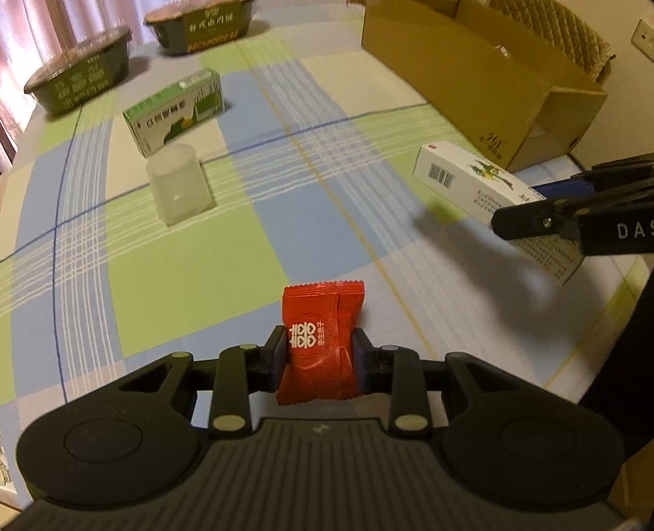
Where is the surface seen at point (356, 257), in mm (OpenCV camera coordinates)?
(24, -7, 253)

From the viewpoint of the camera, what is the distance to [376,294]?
0.239 meters

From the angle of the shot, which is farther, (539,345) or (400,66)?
(400,66)

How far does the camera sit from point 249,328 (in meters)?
0.220

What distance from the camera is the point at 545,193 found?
0.555ft

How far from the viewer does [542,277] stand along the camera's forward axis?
0.840 feet

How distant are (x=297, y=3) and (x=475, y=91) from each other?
2.925 ft

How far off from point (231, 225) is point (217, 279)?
5.2 centimetres

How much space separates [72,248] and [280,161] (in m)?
0.236

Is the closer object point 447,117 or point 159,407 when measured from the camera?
point 159,407

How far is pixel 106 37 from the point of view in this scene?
0.305 meters

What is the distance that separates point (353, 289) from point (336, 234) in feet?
0.350

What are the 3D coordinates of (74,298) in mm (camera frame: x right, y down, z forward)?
(-231, 32, 213)

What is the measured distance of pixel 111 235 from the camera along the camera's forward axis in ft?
0.808

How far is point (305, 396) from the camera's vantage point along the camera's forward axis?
143 mm

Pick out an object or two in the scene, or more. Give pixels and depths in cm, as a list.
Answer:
- green carton [175, 111]: 28.1 cm
- frosted cup [179, 182]: 25.8 cm
- checked tablecloth [252, 226]: 26.1 cm
- red candy packet [321, 341]: 14.7 cm

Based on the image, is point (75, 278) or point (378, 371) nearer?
point (378, 371)

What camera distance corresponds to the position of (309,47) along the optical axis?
42.8cm
